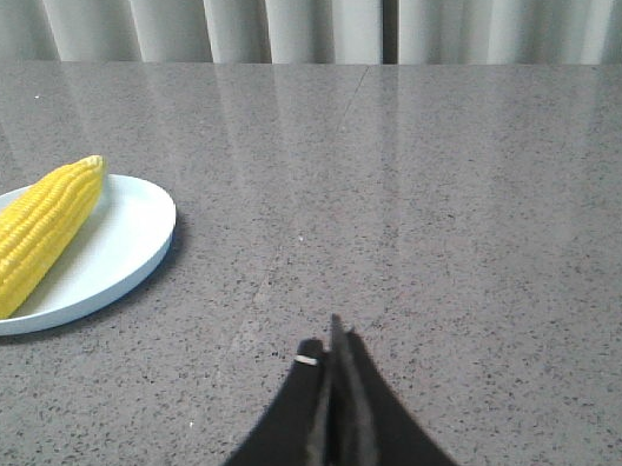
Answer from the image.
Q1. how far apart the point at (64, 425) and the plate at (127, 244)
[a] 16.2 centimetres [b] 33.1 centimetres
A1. a

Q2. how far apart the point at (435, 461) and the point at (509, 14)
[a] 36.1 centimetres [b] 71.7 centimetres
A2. b

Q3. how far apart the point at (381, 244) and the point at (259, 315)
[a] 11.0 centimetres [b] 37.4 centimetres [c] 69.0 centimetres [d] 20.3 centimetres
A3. a

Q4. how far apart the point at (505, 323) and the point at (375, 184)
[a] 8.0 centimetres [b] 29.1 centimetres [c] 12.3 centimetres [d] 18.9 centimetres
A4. d

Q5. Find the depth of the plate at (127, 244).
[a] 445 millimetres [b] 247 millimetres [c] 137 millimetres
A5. a

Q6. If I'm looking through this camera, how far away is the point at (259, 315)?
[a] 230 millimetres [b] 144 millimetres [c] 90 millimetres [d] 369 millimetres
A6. d

